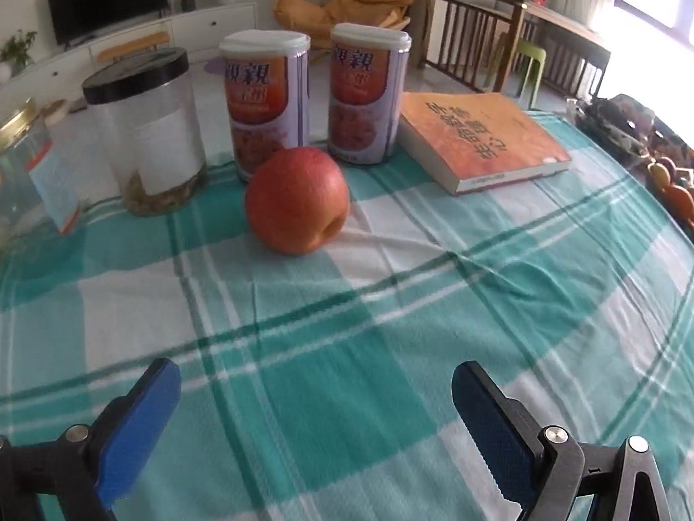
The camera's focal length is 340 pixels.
If you subtract the horizontal image position of the orange book from that of the red apple, measured from the left edge, is the result positive? No
Suppose a laser rangefinder on the camera measures both. Which reflection returns later, the orange book or the red apple? The orange book
Suppose a laser rangefinder on the camera measures both. Which reflection returns later, the red apple or the orange book? The orange book
Working rightmost-first in the camera view, which should be grasped before the other, the red apple or the orange book? The orange book
